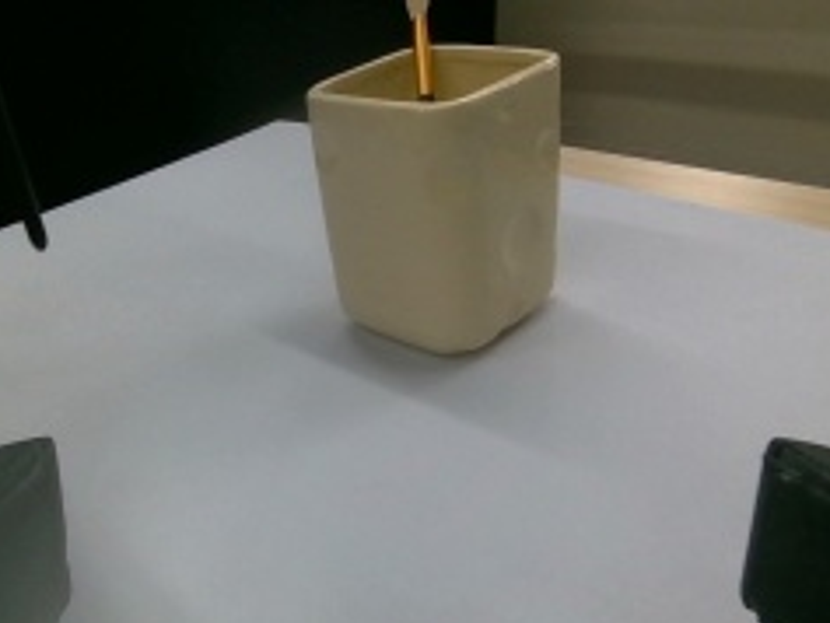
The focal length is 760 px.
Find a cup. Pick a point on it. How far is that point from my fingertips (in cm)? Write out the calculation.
Where the fingertips would meet: pixel (398, 462), depth ≈ 11.2 cm
Cup: pixel (439, 169), depth ≈ 27.7 cm
Forward = object depth - fingertip depth = 27.7 - 11.2 = 16.5 cm
Right of the fingertips ≈ 2.8 cm
Down from the fingertips ≈ -9.7 cm
Distance = √(forward² + right² + down²) = √(16.5² + 2.8² + (-9.7)²) = 19.3 cm
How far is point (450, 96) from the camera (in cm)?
34.3
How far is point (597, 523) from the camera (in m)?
0.246
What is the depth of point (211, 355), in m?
0.368
